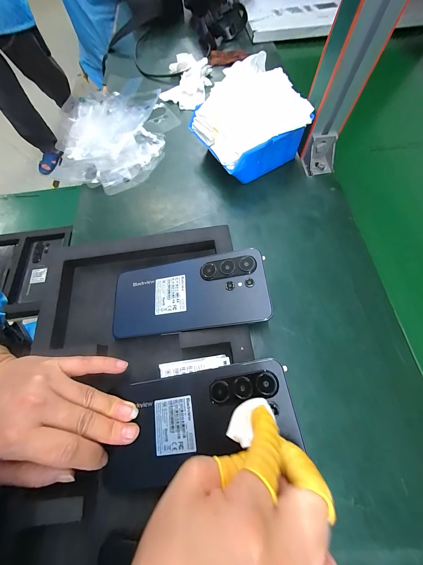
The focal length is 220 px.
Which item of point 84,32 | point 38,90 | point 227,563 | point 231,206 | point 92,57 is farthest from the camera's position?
point 38,90

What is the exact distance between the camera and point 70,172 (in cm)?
138.8

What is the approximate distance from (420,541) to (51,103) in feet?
7.145

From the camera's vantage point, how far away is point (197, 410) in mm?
204

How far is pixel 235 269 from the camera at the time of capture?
231mm

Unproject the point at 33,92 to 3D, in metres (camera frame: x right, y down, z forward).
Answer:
(-1.048, -1.131, 1.203)

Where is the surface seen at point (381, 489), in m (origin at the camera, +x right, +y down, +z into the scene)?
(0.143, 0.171, 0.206)

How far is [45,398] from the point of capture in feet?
0.591

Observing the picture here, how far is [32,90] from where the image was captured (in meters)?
1.196

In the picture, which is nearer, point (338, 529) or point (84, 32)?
point (338, 529)

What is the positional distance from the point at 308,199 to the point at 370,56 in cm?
15.4

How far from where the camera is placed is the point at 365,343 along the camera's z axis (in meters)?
0.239

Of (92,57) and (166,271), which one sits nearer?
(166,271)

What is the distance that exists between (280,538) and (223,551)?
2.9 cm

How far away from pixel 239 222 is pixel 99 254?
0.186 meters

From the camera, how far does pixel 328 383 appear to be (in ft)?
0.753

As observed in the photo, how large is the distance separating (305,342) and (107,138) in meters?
0.435

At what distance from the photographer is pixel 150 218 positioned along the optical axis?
0.315m

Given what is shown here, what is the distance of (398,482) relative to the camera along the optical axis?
0.206 meters

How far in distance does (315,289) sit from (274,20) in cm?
64.9

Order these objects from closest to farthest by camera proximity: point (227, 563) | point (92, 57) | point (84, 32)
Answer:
point (227, 563) < point (84, 32) < point (92, 57)

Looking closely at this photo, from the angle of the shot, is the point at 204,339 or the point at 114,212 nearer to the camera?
the point at 204,339

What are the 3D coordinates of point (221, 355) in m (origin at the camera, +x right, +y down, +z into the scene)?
(0.011, 0.073, 0.238)
